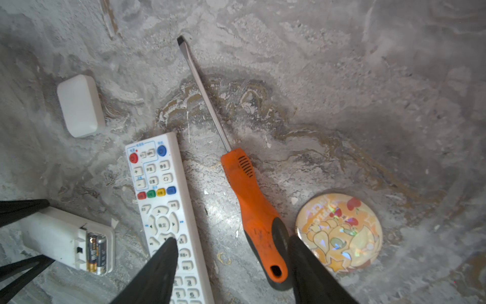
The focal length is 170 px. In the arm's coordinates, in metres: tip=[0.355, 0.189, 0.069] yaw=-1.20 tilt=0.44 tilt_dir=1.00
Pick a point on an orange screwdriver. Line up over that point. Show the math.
Orange screwdriver: at (264, 227)
Going straight down, the gripper lands at: (241, 217)
Offset right in the picture ≈ 0.017 m
Offset up in the picture ≈ -0.003 m
Picture right, in the arm's axes = (cos(yaw), sin(yaw)) = (cos(-1.20), sin(-1.20)) = (0.362, -0.932)
Picture up, in the arm's axes = (-sin(yaw), cos(yaw)) = (0.932, 0.362)
Move = offset right × picture right + offset up × picture up = 0.017 × (0.362, -0.932) + (-0.003) × (0.932, 0.362) = (0.003, -0.017) m
Goal = tip + move = (0.355, 0.189) + (0.003, -0.017) = (0.358, 0.172) m
Distance to move = √(0.003² + (-0.017)²) = 0.017 m
Lined up to begin with (within 0.02 m)? 0.017 < 0.02, so yes
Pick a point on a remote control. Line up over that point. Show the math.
Remote control: at (152, 154)
Going straight down, the gripper lands at: (241, 217)
Offset right in the picture ≈ -0.077 m
Offset up in the picture ≈ 0.041 m
Picture right, in the arm's axes = (cos(yaw), sin(yaw)) = (cos(-1.20), sin(-1.20)) = (0.362, -0.932)
Picture up, in the arm's axes = (-sin(yaw), cos(yaw)) = (0.932, 0.362)
Move = offset right × picture right + offset up × picture up = -0.077 × (0.362, -0.932) + 0.041 × (0.932, 0.362) = (0.010, 0.087) m
Goal = tip + move = (0.355, 0.189) + (0.010, 0.087) = (0.365, 0.276) m
Distance to move = √(0.010² + 0.087²) = 0.088 m
Lined up to begin with (within 0.02 m)? 0.088 ≥ 0.02, so no
